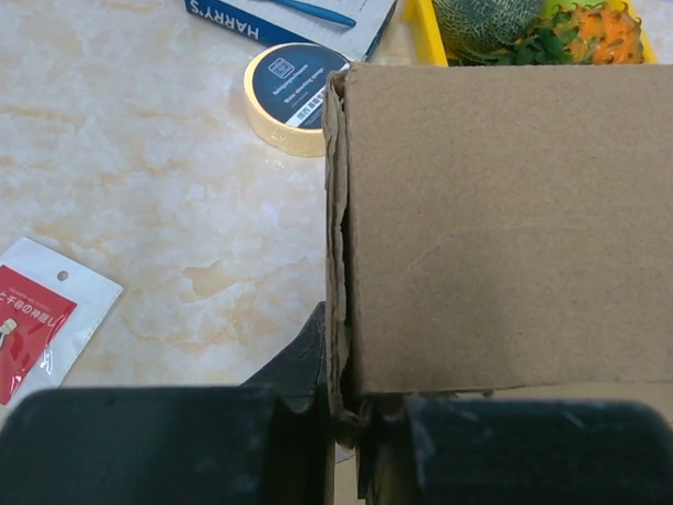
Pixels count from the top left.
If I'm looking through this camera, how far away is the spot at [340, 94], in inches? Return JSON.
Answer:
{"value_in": 3.2}
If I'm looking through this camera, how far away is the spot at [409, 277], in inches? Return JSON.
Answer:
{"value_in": 2.8}
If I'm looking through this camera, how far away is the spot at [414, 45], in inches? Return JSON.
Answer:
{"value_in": 18.8}
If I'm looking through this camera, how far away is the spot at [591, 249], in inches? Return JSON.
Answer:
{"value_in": 2.8}
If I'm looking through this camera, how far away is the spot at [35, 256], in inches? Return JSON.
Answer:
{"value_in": 13.1}
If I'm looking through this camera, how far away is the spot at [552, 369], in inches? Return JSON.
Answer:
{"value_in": 2.6}
